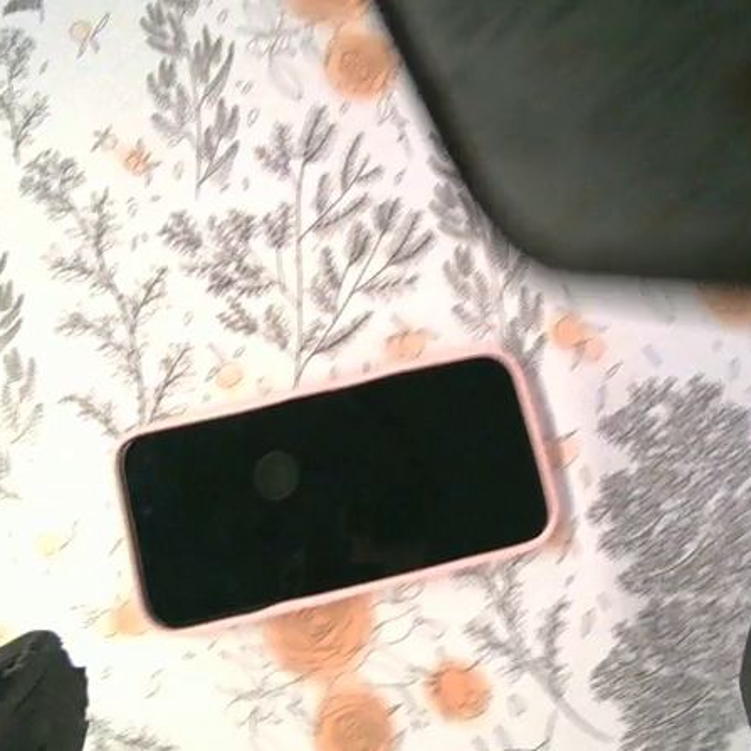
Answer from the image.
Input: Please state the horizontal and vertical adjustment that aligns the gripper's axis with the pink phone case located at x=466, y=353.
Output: Right: 13 mm, down: 27 mm
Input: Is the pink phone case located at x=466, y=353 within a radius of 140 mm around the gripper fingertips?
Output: No
